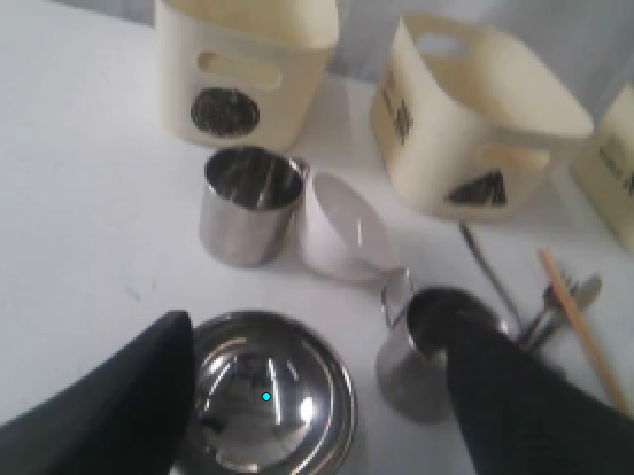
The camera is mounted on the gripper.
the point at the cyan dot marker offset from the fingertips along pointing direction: 5.8 inches.
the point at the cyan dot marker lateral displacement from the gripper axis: Left 1.3 inches.
